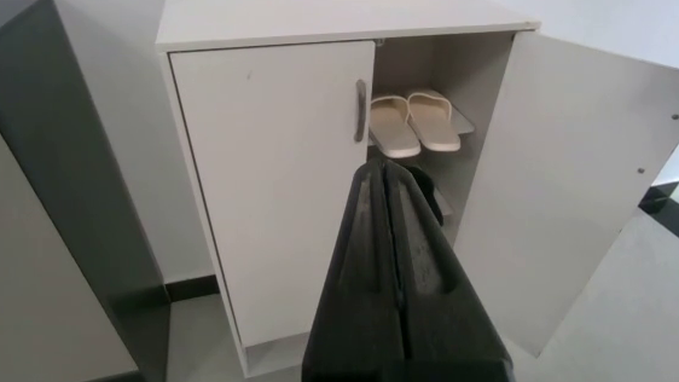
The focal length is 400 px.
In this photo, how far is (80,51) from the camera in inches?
22.70

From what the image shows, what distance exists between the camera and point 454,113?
2.484ft

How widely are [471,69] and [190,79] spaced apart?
50.8 centimetres

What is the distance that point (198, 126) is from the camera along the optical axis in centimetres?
42.6

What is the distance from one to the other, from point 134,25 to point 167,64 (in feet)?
0.829

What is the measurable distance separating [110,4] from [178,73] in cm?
26.4

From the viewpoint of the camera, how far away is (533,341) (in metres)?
0.802

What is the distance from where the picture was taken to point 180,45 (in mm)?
380

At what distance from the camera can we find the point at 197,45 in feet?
1.259

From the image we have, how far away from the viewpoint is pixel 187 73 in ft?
1.293

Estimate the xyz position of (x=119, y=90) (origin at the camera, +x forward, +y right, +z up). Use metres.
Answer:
(0.622, -0.343, 0.157)

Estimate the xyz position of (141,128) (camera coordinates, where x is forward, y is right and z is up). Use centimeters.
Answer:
(65.3, -32.3, 10.2)

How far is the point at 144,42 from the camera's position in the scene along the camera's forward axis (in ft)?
1.932

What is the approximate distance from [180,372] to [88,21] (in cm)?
64.0

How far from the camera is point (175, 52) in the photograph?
38.3cm

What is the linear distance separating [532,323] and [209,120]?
0.729m

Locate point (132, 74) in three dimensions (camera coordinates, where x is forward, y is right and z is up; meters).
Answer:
(0.613, -0.318, 0.179)
